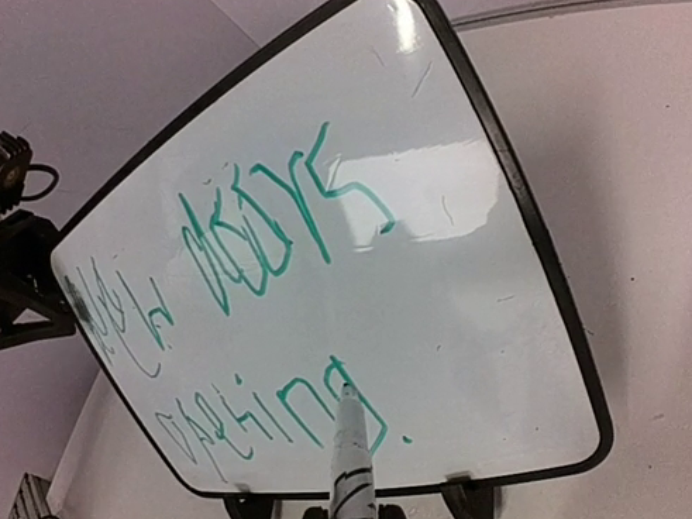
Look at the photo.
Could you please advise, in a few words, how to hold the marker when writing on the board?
Grip the barrel firmly, press lightly.
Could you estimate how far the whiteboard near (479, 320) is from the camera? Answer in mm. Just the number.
174
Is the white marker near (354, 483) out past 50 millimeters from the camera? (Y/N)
Y
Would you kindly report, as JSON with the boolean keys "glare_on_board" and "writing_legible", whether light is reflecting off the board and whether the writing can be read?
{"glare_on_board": true, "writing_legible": true}
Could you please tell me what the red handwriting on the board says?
The handwriting is actually green rather than red, and it appears to read "New doors opening."
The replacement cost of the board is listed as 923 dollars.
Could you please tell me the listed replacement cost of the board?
The listed replacement cost of the board is 923 dollars.
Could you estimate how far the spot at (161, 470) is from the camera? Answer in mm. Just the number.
402
